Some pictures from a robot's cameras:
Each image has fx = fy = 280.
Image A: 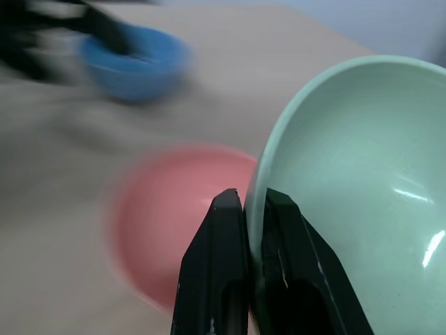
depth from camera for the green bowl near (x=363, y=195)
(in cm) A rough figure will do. About 13 centimetres
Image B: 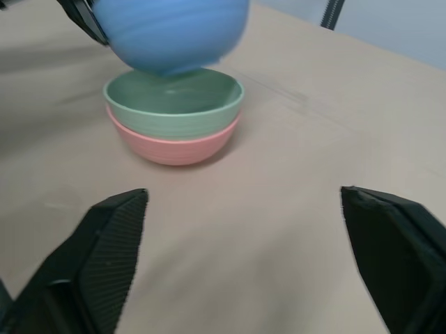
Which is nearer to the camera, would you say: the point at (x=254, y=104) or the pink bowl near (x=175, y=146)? The pink bowl near (x=175, y=146)
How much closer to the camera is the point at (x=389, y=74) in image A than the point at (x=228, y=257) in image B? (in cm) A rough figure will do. 12 centimetres
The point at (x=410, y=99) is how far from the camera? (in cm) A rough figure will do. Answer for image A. About 12 centimetres
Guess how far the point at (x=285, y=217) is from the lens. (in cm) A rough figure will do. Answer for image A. About 7 centimetres
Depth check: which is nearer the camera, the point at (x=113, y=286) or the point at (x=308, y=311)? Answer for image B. The point at (x=113, y=286)
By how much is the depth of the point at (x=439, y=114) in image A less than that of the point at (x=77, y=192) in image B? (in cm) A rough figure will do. 13 centimetres
